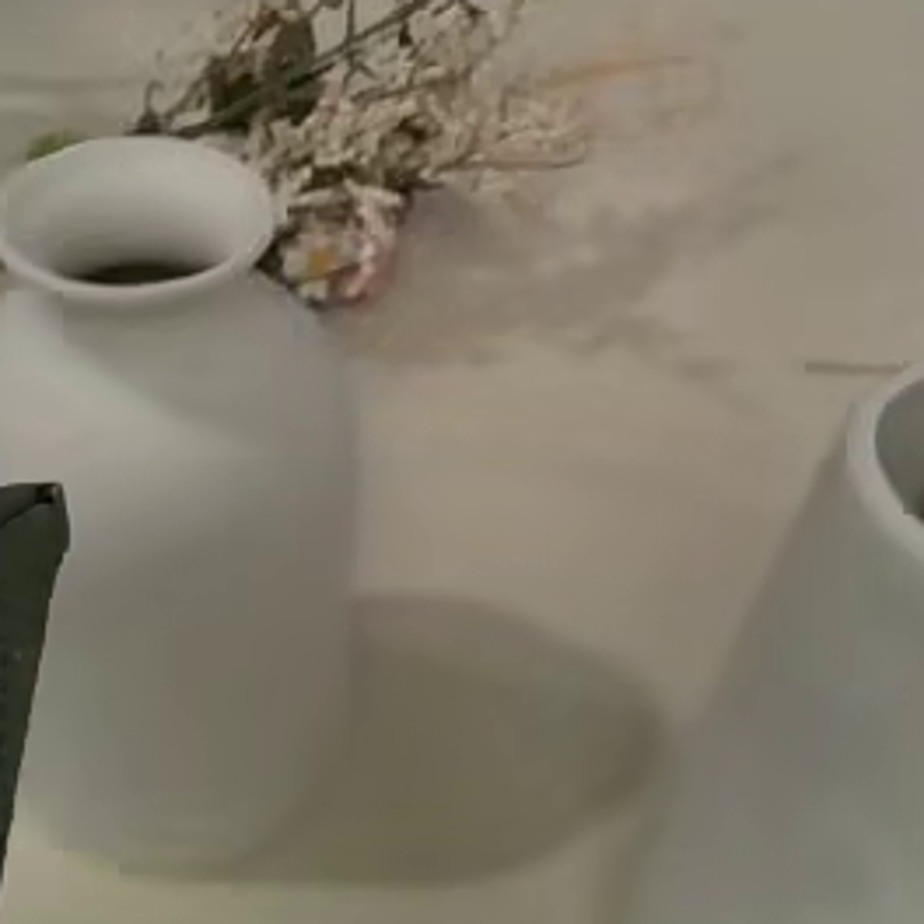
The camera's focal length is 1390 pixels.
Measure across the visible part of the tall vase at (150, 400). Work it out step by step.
True size ≈ 14.1 cm
Edges: (150, 141), (150, 866)
Size in the image = 866 - 141 = 725 px
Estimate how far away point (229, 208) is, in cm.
23.5
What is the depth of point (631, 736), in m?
0.31
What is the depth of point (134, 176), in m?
0.24
